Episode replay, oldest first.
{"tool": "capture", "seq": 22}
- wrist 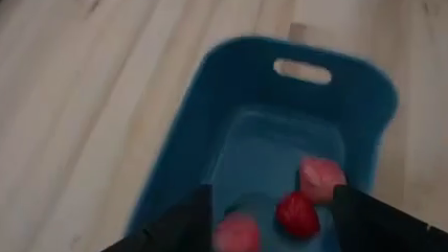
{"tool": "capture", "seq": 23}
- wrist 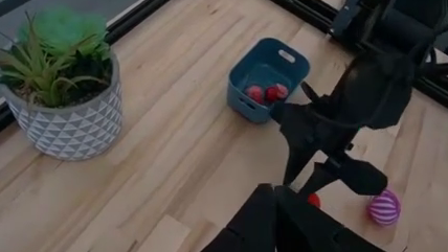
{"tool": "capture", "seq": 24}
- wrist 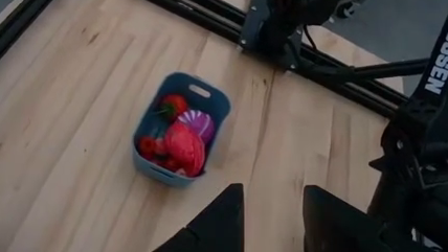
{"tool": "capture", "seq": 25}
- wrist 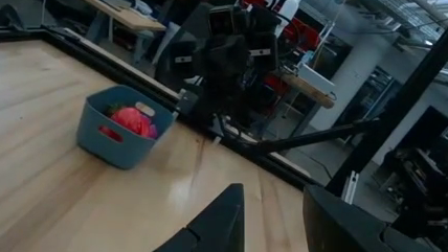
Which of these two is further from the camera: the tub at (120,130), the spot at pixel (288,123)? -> the spot at pixel (288,123)
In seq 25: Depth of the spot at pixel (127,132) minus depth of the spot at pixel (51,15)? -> around -96.2 inches
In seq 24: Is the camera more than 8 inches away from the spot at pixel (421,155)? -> yes
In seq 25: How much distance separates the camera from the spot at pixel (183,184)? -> around 20.2 inches
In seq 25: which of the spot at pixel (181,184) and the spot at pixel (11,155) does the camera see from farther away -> the spot at pixel (181,184)
